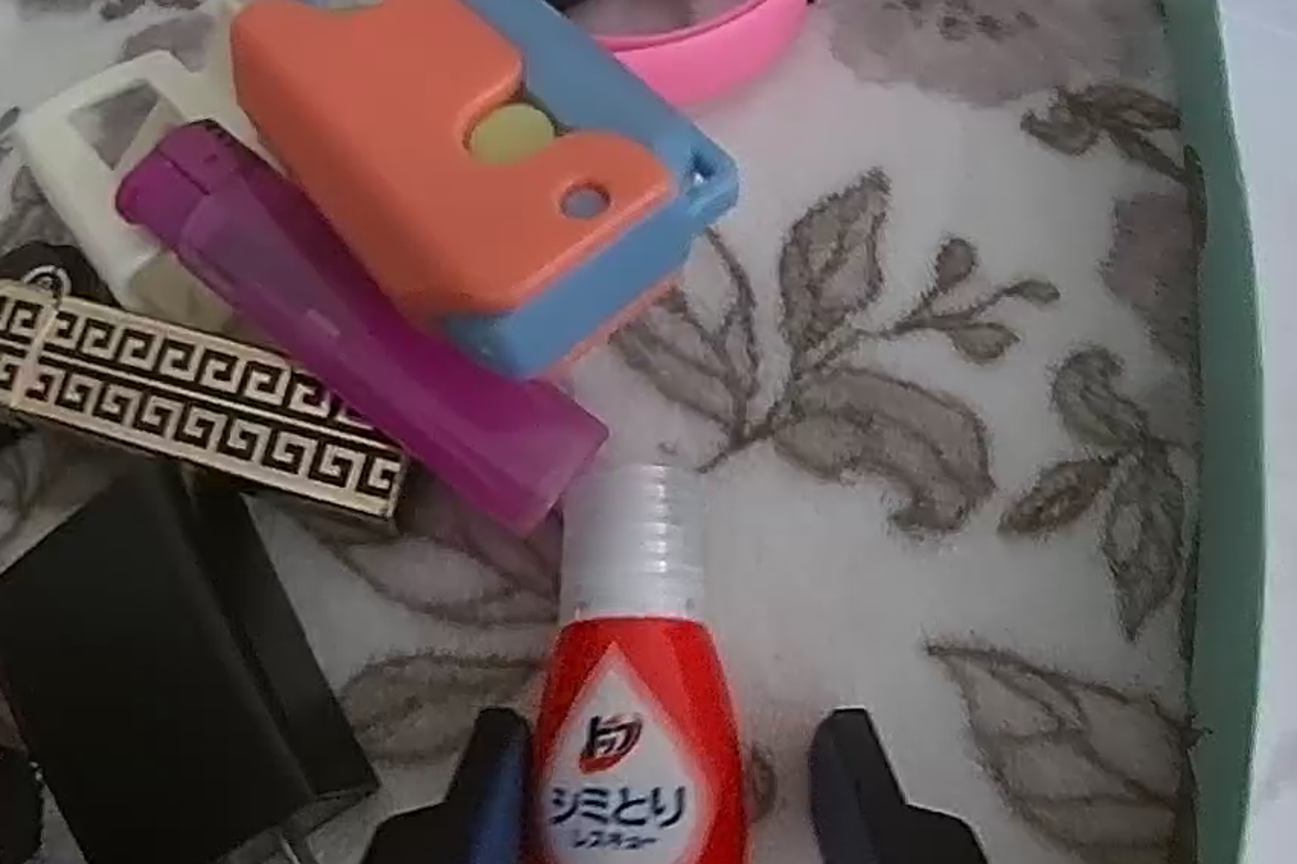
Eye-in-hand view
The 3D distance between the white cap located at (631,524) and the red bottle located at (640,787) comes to 1.3 inches.
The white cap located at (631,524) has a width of 0.7 inches.
